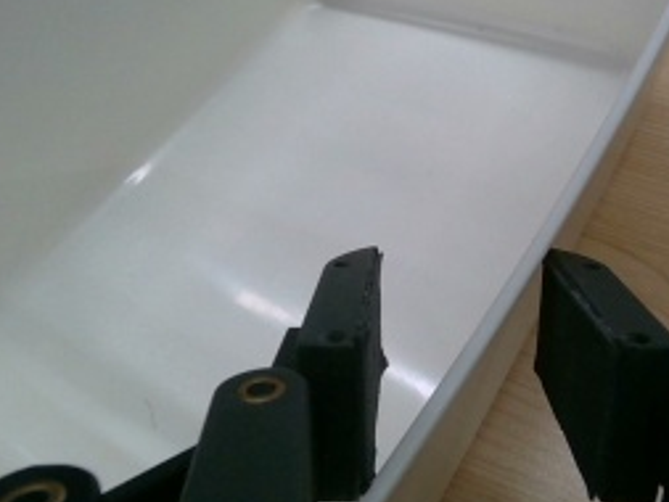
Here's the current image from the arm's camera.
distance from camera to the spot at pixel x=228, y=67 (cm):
28
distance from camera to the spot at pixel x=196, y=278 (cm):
22
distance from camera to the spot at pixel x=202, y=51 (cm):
27
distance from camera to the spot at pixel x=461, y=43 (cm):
26
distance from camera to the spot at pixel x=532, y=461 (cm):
16
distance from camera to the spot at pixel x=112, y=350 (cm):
21
